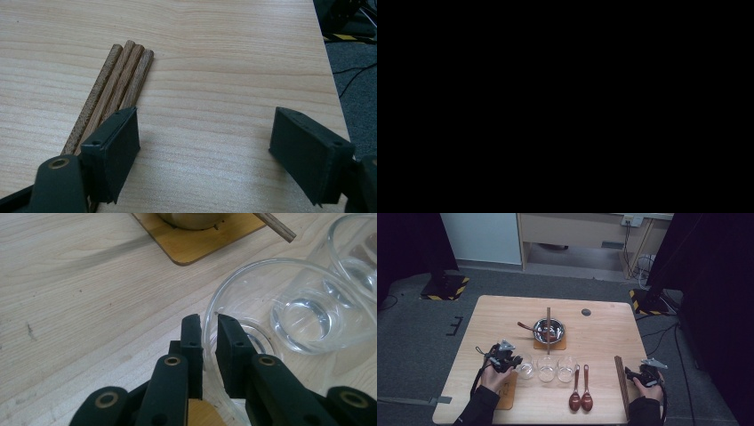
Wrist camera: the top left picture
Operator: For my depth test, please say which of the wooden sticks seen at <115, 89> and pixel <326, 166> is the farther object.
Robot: I'd go with the wooden sticks seen at <115, 89>.
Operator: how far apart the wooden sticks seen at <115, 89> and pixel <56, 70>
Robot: They're about 5.2 centimeters apart.
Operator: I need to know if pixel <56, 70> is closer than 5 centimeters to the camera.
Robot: No.
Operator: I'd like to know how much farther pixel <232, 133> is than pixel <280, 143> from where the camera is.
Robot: Looks like 2.4 centimeters.
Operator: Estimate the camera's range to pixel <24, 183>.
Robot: It's roughly 9.6 centimeters from the lens.
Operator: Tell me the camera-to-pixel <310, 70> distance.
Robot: Roughly 12.9 centimeters from the viewpoint.
